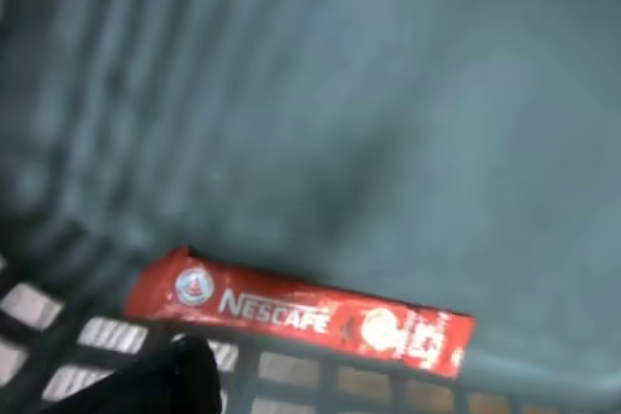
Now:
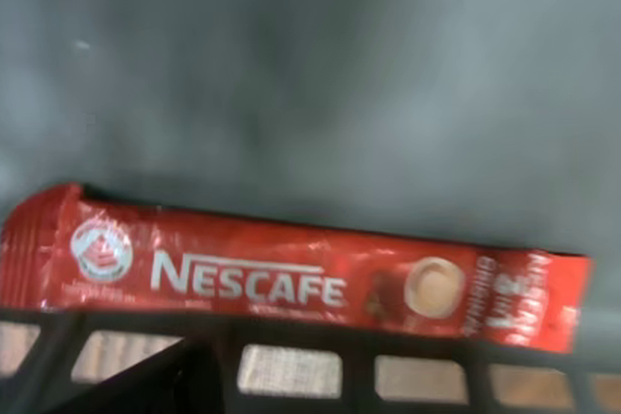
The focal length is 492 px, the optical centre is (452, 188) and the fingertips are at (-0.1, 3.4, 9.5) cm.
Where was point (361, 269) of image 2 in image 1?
[339, 311]
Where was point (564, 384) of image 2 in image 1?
[451, 397]
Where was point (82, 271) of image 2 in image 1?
[180, 297]
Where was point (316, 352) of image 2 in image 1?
[305, 361]
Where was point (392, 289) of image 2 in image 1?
[354, 325]
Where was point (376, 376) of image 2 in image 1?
[339, 380]
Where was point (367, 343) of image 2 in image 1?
[336, 358]
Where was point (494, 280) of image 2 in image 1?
[416, 326]
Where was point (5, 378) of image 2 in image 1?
[131, 354]
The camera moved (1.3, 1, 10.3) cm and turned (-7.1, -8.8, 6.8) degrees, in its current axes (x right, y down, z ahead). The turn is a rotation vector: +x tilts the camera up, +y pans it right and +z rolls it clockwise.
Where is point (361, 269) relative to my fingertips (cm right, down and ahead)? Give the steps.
Match in image 1: (339, 311)
Lens distortion: small
Corrected for the turn = (339, 311) rotated by (7.1, 8.8, -6.8) degrees = (429, 254)
Parallax in x = 429 - 361 = 68 px
Pixels from centre = 429 - 452 = -23 px
Depth = (focal length × move right - pixels from centre × move ahead) / parallax = (492 × 1.3 - (-23) × 10.3) / 68 = (639.6 - (-236.9)) / 68 = 876.5 / 68 = 12.9 cm
Right of the camera = (x - centre x) × depth / focal length = (361 - 452) × 12.9 / 492 = -2.4 cm
Down from the camera = (y - centre y) × depth / focal length = (269 - 188) × 12.9 / 492 = 2.1 cm
Offset = (right, down, depth) - fingertips = (-2.4, 2.1, 12.9) - (-0.1, 3.4, 9.5) = (-2.3, -1.3, 3.4) cm
If I closed now, would that point be between the fingertips? no
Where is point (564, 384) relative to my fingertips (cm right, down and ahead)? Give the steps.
Match in image 1: (451, 397)
Lens distortion: small
Corrected for the turn = (451, 397) rotated by (7.1, 8.8, -6.8) degrees = (546, 325)
Parallax in y = 325 - 384 = -59 px
Pixels from centre = 325 - 188 = 137 px
Depth = (focal length × move down - pixels from centre × move ahead) / parallax = (492 × 1 - 137 × 10.3) / (-59) = (492 - 1411.1) / (-59) = -919.1 / (-59) = 15.6 cm
Right of the camera = (x - centre x) × depth / focal length = (564 - 452) × 15.6 / 492 = 3.6 cm
Down from the camera = (y - centre y) × depth / focal length = (384 - 188) × 15.6 / 492 = 6.2 cm
Offset = (right, down, depth) - fingertips = (3.6, 6.2, 15.6) - (-0.1, 3.4, 9.5) = (3.7, 2.8, 6.1) cm
If I closed now, would that point be between the fingertips? no
